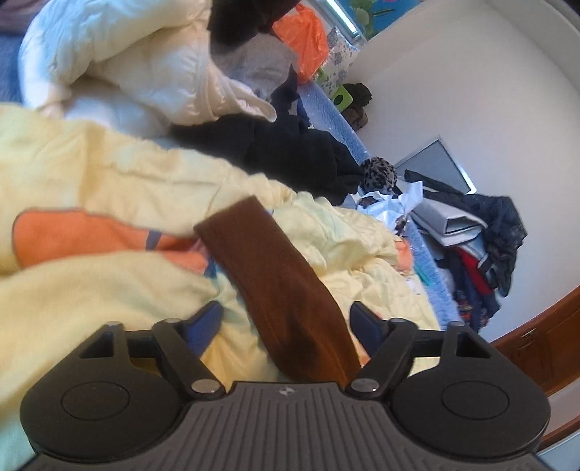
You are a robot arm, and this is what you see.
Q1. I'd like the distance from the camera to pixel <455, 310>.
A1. Estimated at 27.7in.

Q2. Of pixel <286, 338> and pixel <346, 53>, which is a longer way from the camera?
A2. Pixel <346, 53> is the farther one.

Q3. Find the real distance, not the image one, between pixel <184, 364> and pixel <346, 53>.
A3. The distance is about 88.9in.

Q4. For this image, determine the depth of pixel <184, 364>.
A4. Estimated at 2.7in.

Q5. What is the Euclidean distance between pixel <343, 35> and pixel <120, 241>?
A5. I get 88.5in.

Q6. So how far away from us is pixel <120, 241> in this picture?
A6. About 4.8in from the camera.

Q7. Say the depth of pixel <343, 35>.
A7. Looks like 63.6in.

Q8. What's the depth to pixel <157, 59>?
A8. Roughly 6.6in from the viewpoint.

